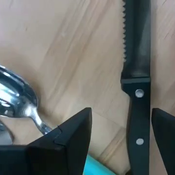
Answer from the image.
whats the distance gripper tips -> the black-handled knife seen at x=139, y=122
1.3 cm

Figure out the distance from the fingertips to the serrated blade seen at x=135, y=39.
5.2 cm

